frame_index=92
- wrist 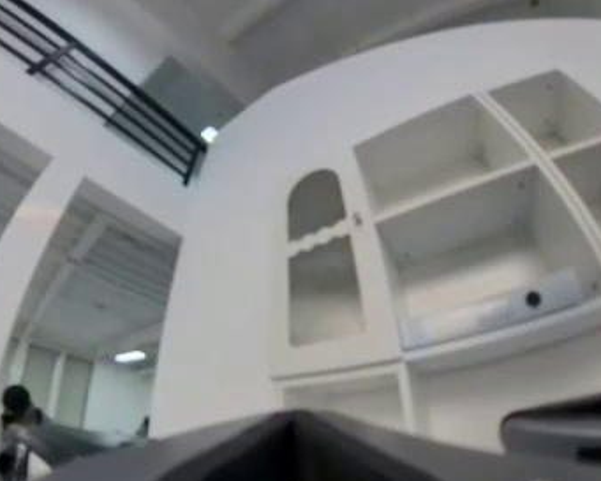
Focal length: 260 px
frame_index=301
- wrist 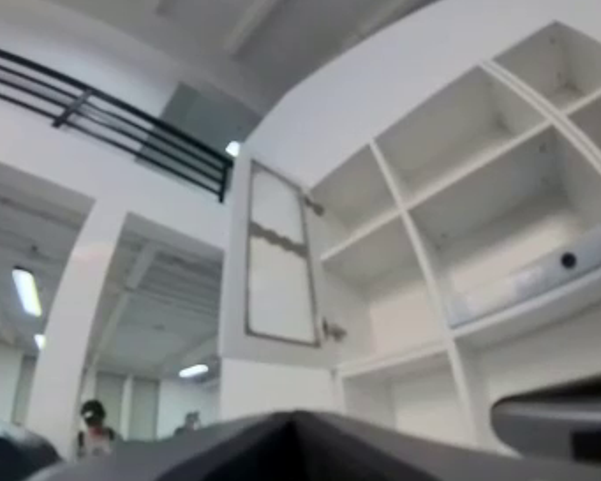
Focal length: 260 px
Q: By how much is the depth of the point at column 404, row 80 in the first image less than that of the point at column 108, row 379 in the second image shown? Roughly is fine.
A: 3.1 meters
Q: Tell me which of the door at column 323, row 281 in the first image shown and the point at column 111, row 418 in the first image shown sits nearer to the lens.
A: The door at column 323, row 281 in the first image shown
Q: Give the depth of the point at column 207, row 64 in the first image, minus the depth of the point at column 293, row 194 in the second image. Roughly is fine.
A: 2.4 meters
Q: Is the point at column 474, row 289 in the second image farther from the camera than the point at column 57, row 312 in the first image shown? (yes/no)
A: No
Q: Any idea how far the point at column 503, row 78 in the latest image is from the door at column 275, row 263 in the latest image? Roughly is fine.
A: Approximately 0.8 meters
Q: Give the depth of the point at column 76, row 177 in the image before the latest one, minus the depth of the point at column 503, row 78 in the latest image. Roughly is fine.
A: 0.7 meters
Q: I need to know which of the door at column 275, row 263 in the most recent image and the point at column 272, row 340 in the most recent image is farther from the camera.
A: The door at column 275, row 263 in the most recent image
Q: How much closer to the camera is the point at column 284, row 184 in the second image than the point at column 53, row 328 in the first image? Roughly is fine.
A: 2.7 meters
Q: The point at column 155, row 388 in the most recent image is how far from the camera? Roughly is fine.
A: Approximately 5.0 meters
